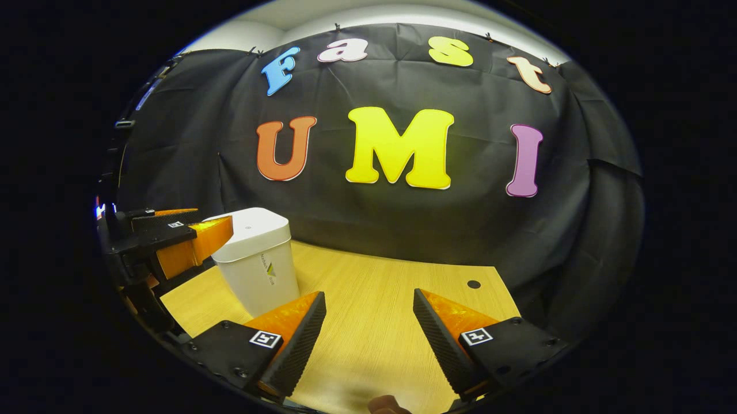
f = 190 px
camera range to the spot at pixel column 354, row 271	26.0 in
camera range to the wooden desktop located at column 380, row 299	20.5 in
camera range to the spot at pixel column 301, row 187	28.7 in
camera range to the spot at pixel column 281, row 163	28.6 in
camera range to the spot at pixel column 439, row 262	28.9 in
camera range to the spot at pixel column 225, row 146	29.7 in
